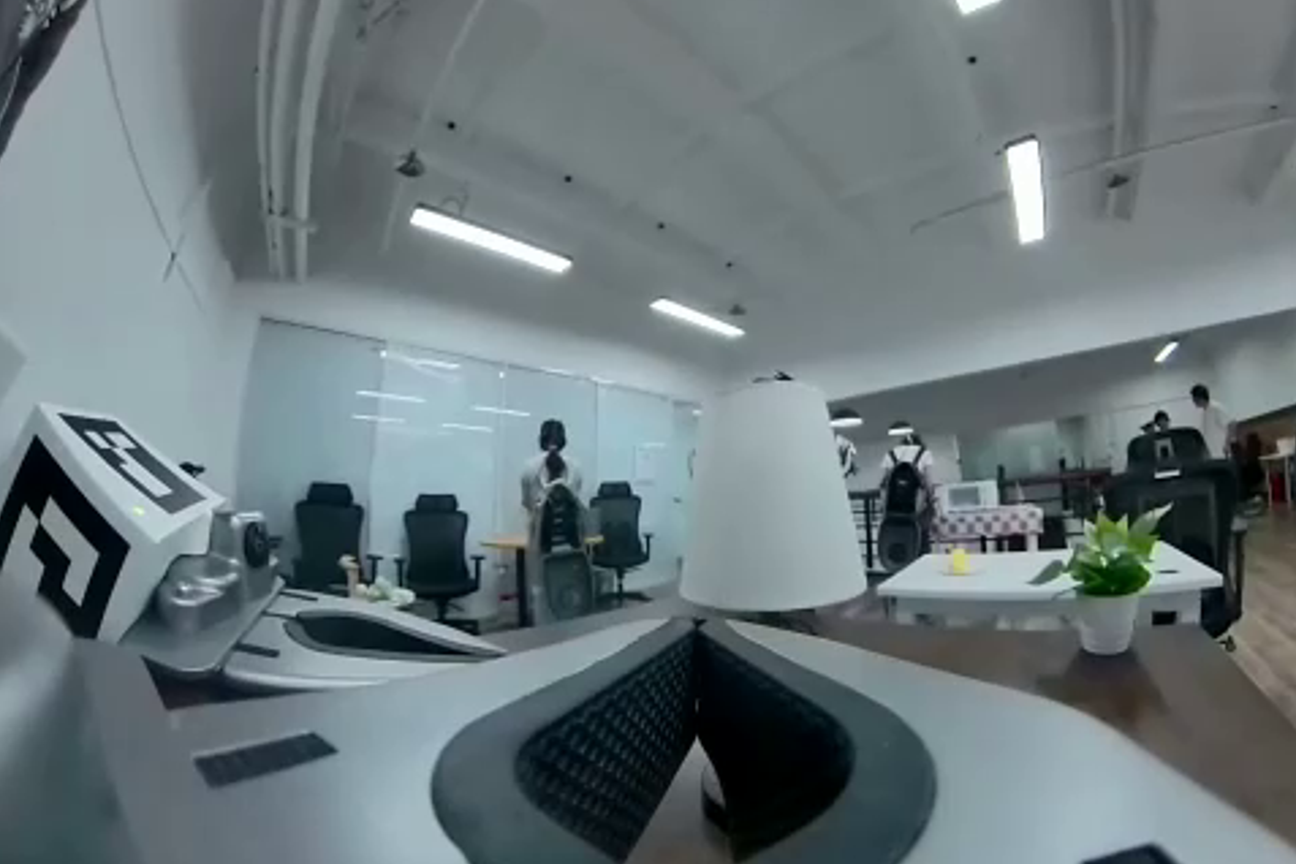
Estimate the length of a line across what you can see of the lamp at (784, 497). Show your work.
True span ≈ 12.6 cm
Opposite edges: (691, 497), (849, 497)
Span in pixels = 849 - 691 = 158 px
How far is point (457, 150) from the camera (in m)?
2.683
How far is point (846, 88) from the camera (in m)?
2.350
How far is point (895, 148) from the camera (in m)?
2.838
